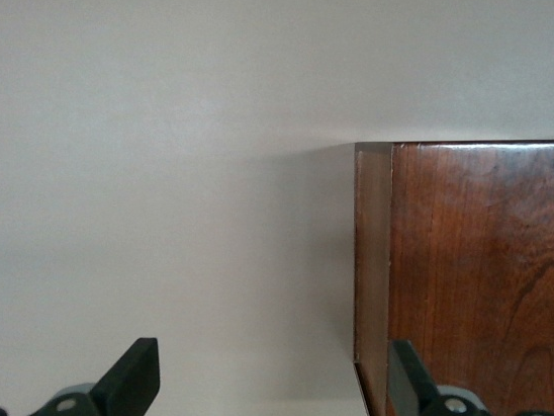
Measure the sideways offset of the glossy reddish-brown wooden box near column 487, row 242 from the jaws.
A. 19.1 centimetres left B. 19.1 centimetres right

B

What forward distance along the gripper's pointing direction separates the fingertips from the glossy reddish-brown wooden box near column 487, row 242?
A. 21.1 centimetres B. 13.8 centimetres

A

